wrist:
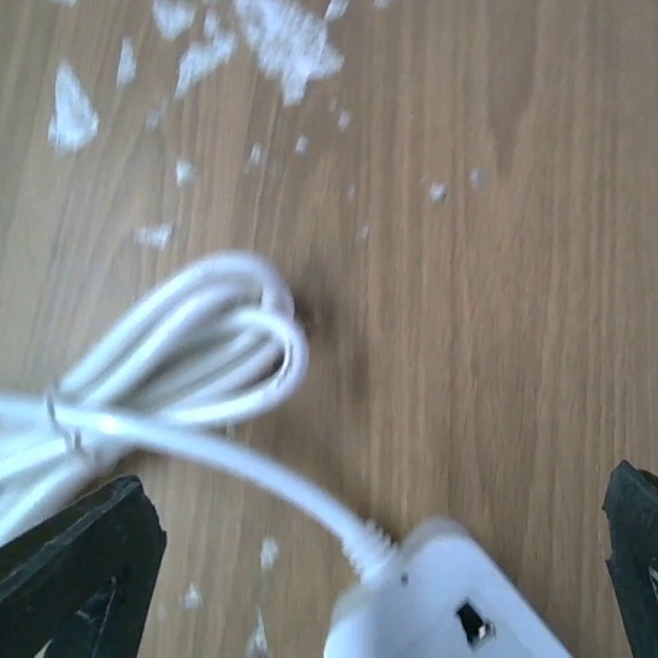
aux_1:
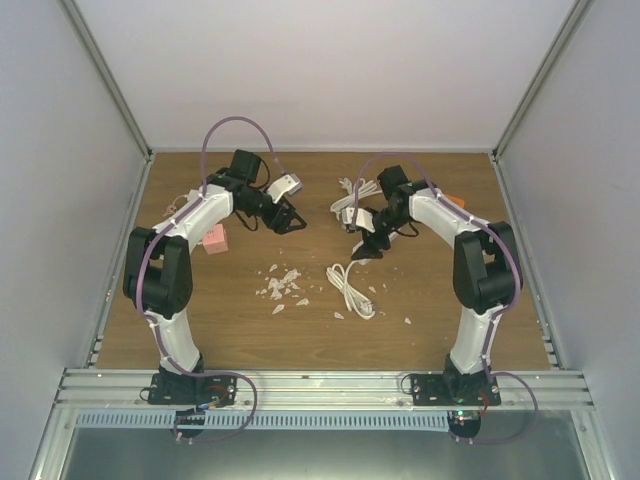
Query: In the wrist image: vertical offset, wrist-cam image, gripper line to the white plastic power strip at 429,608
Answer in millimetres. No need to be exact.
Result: Estimate: 54 mm down.
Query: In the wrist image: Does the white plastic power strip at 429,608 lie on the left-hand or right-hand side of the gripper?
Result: Going by the photo, right.
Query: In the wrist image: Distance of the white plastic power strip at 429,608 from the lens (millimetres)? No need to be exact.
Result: Roughly 138 mm from the viewpoint.
